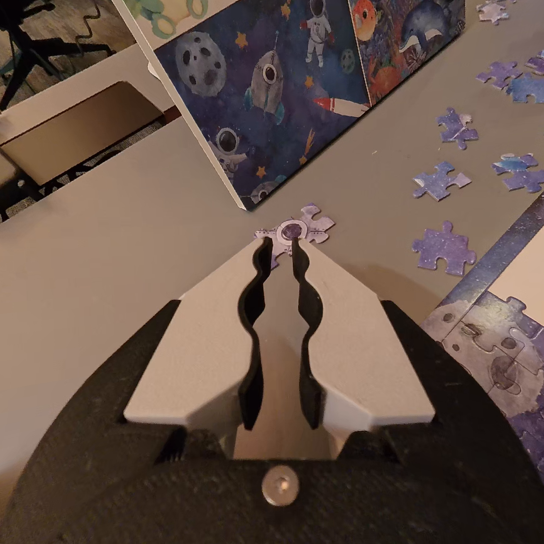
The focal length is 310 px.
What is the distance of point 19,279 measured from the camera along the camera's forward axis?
9.72 inches

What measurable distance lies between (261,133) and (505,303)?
0.626ft

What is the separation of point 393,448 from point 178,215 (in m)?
0.23

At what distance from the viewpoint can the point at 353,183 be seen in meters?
0.24

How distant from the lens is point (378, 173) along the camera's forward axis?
239 millimetres

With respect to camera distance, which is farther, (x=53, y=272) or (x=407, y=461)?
(x=53, y=272)

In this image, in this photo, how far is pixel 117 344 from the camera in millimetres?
207

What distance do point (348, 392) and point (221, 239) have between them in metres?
0.18

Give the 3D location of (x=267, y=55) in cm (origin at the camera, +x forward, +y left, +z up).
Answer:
(20.4, 0.2, 14.2)

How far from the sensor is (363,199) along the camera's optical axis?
0.755 feet

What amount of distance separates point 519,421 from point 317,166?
0.21 m

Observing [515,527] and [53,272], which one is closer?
[515,527]

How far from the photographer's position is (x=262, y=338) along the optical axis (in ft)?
0.63

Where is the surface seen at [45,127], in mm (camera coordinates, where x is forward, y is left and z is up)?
(344, 241, 155)

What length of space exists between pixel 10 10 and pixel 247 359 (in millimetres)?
2147

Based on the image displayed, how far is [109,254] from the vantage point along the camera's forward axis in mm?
245

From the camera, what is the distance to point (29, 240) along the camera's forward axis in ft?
0.87

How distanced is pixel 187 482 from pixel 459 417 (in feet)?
0.18

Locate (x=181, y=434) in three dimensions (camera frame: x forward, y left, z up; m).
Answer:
(0.063, 0.018, -0.032)

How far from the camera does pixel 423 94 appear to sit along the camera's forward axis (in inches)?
10.80
